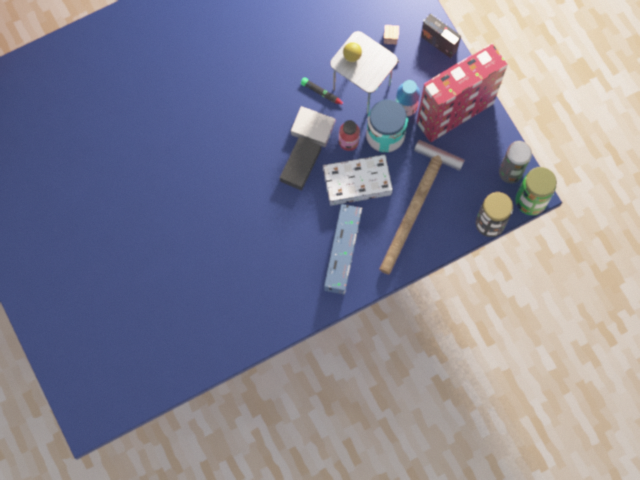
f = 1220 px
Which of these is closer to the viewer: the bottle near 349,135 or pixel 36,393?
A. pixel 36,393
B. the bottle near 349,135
B
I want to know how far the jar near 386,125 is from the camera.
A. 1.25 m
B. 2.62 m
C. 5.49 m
B
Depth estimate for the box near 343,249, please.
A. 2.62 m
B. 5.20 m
A
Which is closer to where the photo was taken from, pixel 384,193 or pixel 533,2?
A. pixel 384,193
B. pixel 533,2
A
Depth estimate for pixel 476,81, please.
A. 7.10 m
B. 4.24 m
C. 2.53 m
C
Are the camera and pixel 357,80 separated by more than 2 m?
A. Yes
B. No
A
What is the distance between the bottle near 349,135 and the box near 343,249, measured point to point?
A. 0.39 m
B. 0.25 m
B
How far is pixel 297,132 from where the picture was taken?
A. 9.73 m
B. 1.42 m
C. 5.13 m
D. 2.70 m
D
